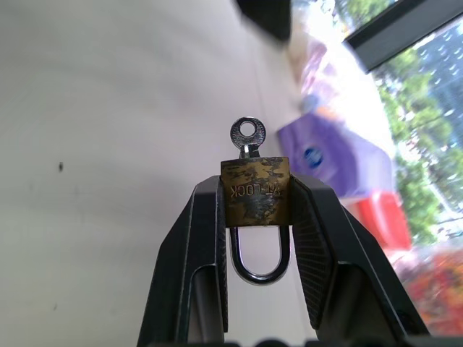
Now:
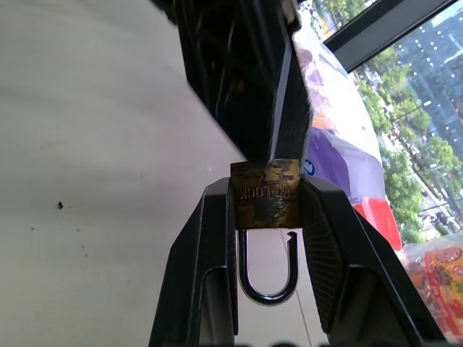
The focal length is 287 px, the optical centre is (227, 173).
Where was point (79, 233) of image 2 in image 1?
[77, 196]
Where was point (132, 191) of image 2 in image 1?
[135, 163]
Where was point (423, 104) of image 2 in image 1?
[444, 114]
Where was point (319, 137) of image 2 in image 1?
[327, 128]
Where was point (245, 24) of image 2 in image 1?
moved
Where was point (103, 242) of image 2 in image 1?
[100, 208]
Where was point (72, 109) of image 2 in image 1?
[82, 78]
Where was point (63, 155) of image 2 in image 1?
[68, 120]
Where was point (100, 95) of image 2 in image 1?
[111, 69]
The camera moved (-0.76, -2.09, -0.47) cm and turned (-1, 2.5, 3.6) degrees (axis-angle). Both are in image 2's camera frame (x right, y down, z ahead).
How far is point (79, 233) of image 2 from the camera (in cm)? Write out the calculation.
Match in image 1: (77, 196)
Lens distortion: small
With the camera's turn undone = (77, 196) rotated by (1, -2.5, -3.6) degrees = (63, 201)
Parallax in y = 201 − 233 = -32 px
Pixels from centre = 201 − 173 = 28 px
Depth = (focal length × move down − pixels from centre × move ahead) / parallax = (287 × (-2.09) − 28 × (-0.47)) / (-32) = (-599.83 − (-13.16)) / (-32) = -586.67 / (-32) = 18.3 cm
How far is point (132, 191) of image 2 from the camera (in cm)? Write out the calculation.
Match in image 1: (135, 163)
Lens distortion: small
With the camera's turn undone = (135, 163) rotated by (1, -2.5, -3.6) degrees = (120, 164)
Parallax in y = 164 − 191 = -27 px
Pixels from centre = 164 − 173 = -9 px
Depth = (focal length × move down − pixels from centre × move ahead) / parallax = (287 × (-2.09) − (-9) × (-0.47)) / (-27) = (-599.83 − 4.23) / (-27) = -604.06 / (-27) = 22.4 cm
